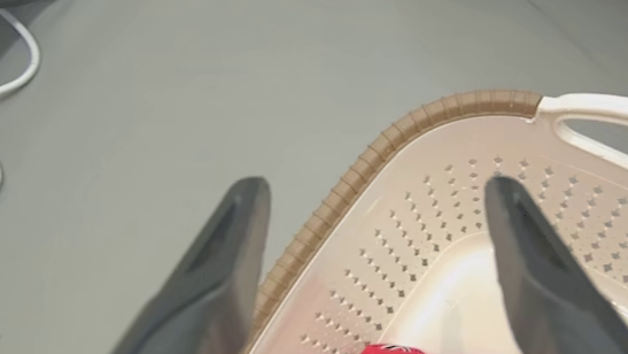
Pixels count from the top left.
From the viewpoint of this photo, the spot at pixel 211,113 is 0.492 m away.
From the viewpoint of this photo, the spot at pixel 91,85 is 0.542 m away.
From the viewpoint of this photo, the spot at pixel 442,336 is 0.347 m away.
